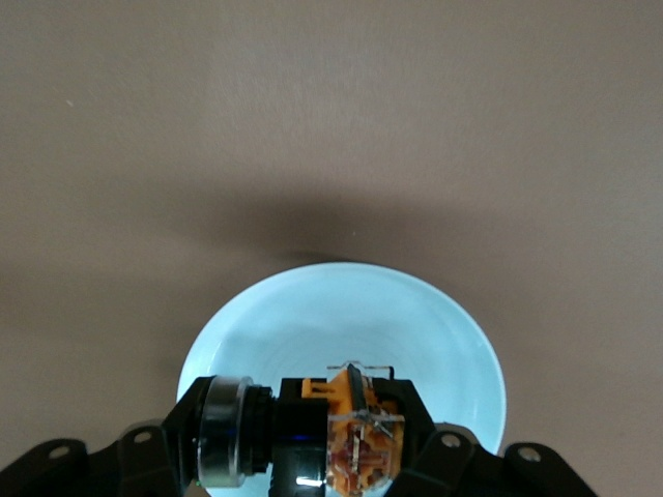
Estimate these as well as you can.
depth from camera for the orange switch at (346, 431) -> About 12.3 centimeters.
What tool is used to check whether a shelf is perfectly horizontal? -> A spirit level
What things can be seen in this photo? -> A pale round plate, a black and orange switch-like part, black gripper fingers and a plain brownish surface.
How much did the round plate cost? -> I can't tell the plate's price from a photo.
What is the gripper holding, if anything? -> A black and orange switch-like part
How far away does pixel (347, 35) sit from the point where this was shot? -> About 19.8 centimeters.
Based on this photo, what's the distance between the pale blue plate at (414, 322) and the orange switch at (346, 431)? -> About 11.6 centimeters.
